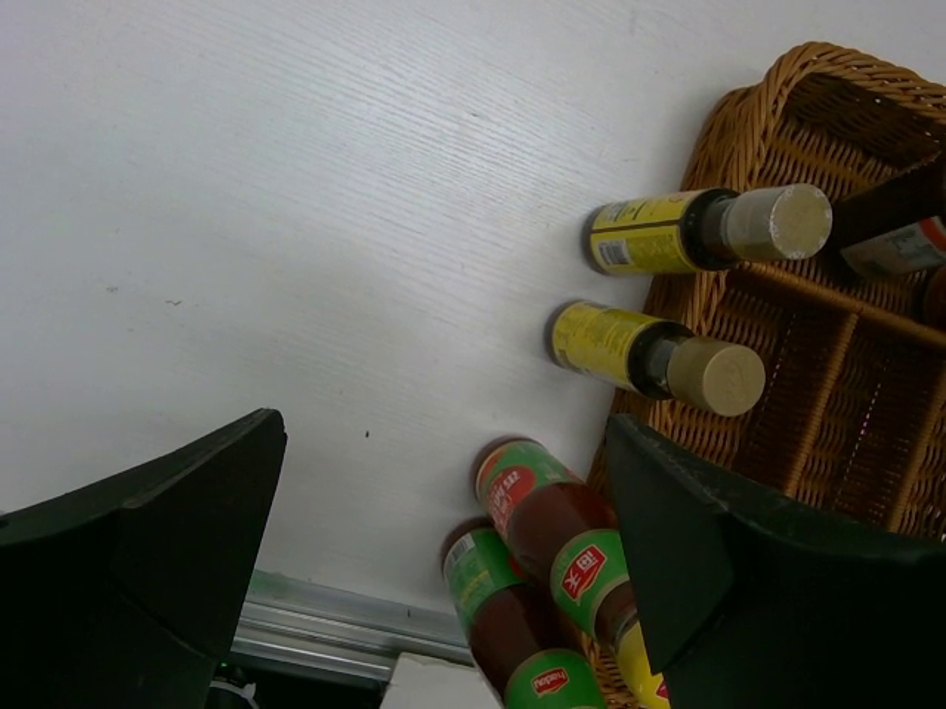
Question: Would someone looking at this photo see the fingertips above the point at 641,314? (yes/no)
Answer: No

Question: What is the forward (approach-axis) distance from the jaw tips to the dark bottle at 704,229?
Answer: 119 mm

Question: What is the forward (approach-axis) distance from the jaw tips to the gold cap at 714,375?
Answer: 51 mm

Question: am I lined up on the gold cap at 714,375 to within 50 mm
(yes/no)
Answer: No

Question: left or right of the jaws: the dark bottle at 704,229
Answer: Right

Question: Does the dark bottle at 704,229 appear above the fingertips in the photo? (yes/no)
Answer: Yes

